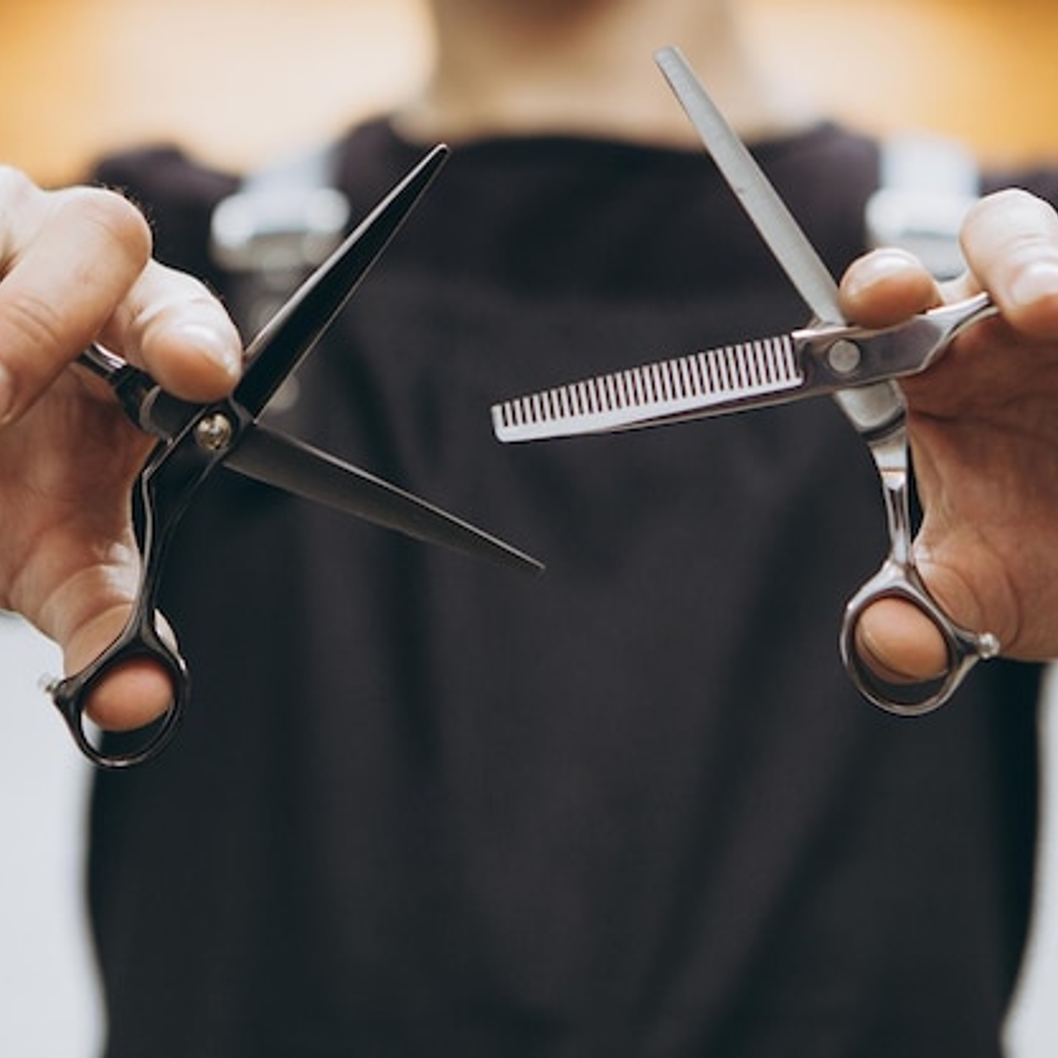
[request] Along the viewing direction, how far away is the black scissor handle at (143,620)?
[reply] ~52.3 cm
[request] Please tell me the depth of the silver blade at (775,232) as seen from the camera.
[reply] ~54.3 cm
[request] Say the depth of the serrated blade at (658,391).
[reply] ~53.4 cm
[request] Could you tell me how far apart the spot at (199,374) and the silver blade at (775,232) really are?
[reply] ~12.6 cm
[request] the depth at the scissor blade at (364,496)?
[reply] ~53.5 cm
